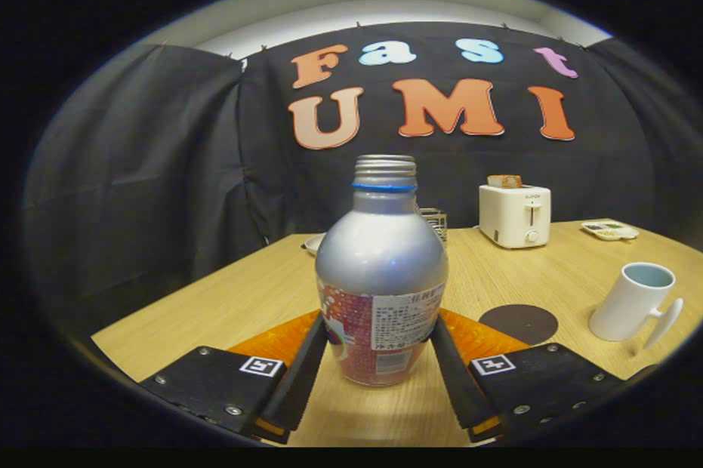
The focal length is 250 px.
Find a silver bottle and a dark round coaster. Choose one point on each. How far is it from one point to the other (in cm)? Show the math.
Silver bottle: pixel (380, 260), depth ≈ 9.8 cm
Dark round coaster: pixel (525, 321), depth ≈ 23.4 cm
Offset in the image plane ≈ 21.3 cm
Depth offset = 23.4 - 9.8 = 13.6 cm
Straight-line distance = sqrt(offset in the image plane^2 + depth offset^2) = sqrt(21.3^2 + 13.6^2) = 25.3 cm
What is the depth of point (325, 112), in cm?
81.4
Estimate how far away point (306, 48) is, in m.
0.741
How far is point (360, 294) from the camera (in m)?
0.099
